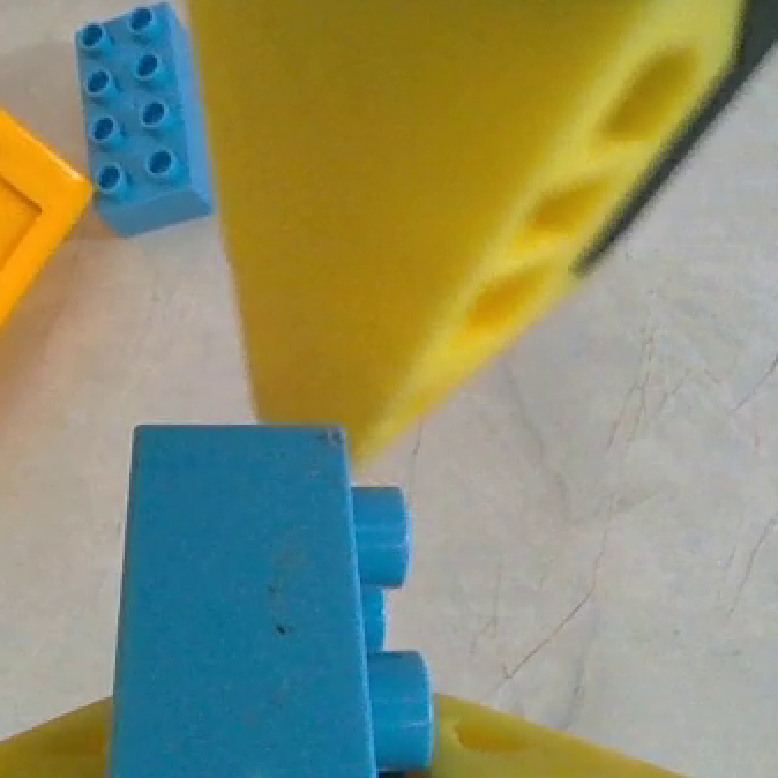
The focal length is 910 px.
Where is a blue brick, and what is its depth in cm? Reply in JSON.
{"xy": [135, 58], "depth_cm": 26.8}
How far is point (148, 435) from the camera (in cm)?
8.3
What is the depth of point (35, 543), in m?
0.271
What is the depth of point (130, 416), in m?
0.271
